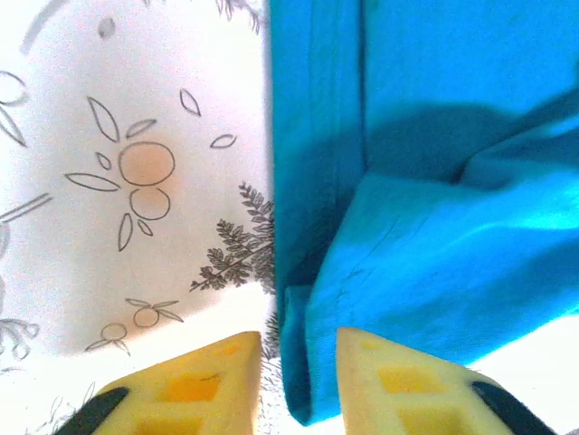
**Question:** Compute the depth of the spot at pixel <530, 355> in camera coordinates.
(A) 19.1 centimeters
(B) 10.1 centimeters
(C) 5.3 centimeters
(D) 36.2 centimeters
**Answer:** (A) 19.1 centimeters

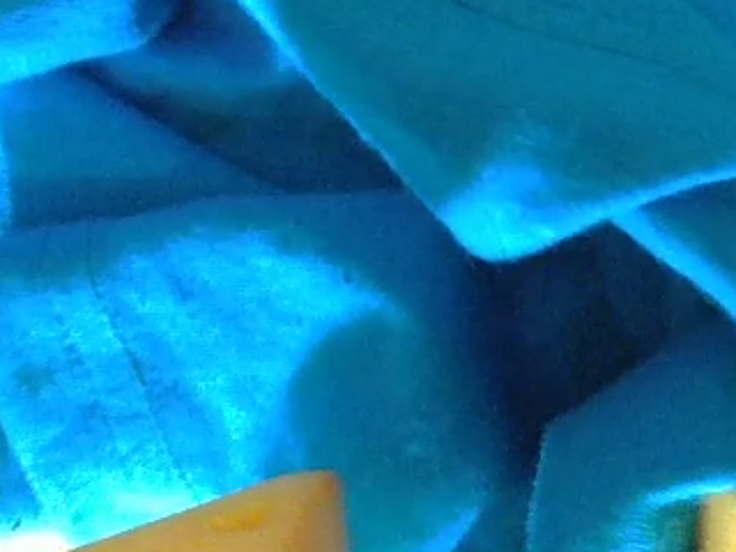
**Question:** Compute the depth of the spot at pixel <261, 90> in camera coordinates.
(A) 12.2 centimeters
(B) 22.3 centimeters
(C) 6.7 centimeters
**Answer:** (A) 12.2 centimeters

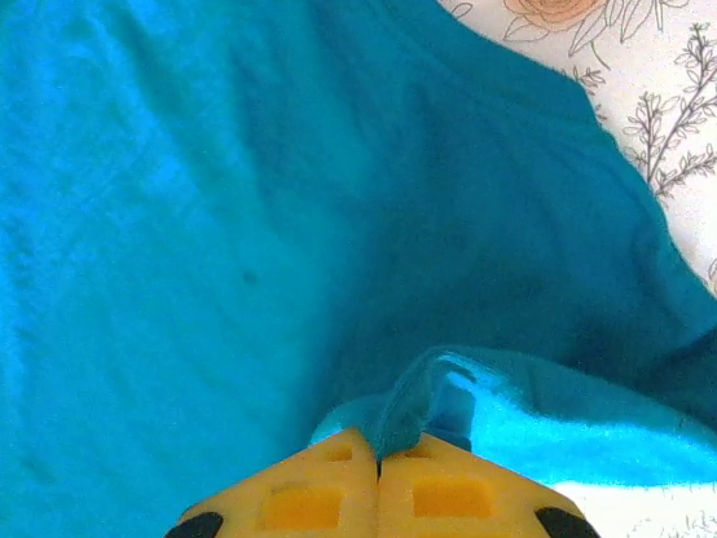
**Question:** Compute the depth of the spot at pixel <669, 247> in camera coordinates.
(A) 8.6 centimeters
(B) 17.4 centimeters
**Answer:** (B) 17.4 centimeters

